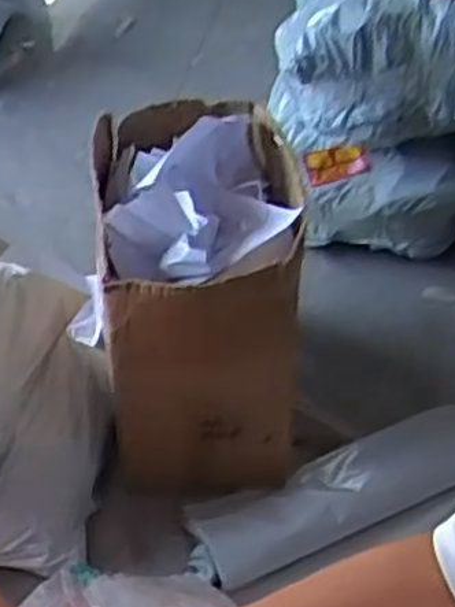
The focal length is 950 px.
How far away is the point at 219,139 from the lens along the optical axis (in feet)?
3.69

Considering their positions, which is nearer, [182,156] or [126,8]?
[182,156]

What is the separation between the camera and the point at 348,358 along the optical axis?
4.493ft

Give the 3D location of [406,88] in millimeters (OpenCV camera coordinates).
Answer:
(229, -275, 1294)

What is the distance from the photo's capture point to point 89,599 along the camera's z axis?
2.943 feet

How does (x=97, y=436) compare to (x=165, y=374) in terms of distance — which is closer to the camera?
(x=165, y=374)

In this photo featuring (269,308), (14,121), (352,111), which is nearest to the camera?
(269,308)

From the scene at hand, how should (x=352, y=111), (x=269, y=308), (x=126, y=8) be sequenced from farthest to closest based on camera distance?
(x=126, y=8), (x=352, y=111), (x=269, y=308)

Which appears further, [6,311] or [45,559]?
[6,311]

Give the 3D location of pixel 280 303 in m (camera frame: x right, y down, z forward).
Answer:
(0.051, 0.001, 0.932)

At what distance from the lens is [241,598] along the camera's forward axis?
3.204ft

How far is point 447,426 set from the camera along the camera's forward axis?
1.16 m

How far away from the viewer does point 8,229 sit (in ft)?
5.04

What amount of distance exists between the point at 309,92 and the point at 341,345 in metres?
0.35

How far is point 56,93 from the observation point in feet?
6.13

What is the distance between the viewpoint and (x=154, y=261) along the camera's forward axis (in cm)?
98.4

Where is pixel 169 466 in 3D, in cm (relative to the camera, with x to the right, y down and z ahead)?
(-6.3, 17.8, 102.6)

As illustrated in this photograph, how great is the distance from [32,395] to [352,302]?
566 millimetres

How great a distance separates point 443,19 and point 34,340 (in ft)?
2.13

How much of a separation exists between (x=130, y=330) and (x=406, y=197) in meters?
0.60

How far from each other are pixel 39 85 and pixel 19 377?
3.282 feet

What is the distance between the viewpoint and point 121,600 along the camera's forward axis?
35.06 inches

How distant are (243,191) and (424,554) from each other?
26.63 inches
